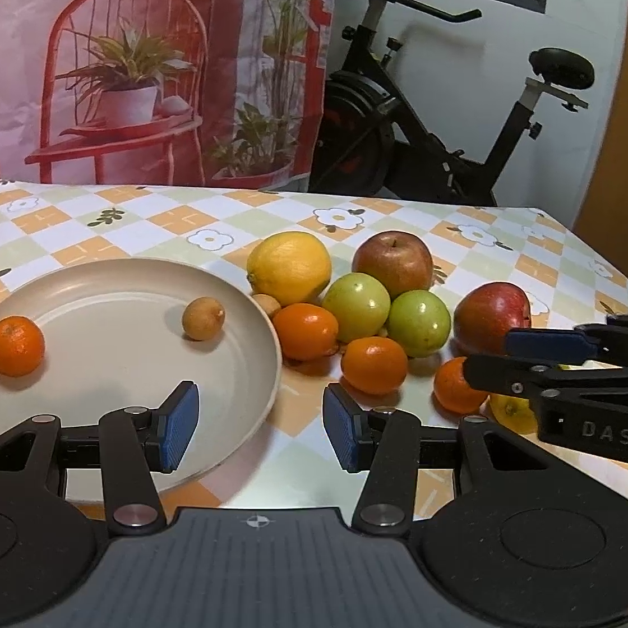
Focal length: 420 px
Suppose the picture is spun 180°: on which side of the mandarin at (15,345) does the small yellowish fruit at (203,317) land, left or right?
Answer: left
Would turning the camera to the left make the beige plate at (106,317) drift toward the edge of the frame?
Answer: no
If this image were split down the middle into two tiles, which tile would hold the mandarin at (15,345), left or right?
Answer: left
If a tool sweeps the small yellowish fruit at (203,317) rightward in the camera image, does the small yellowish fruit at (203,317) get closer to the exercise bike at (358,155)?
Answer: yes
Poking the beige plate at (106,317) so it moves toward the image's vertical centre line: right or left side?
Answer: left
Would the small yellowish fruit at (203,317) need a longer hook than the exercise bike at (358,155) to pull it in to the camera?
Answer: no
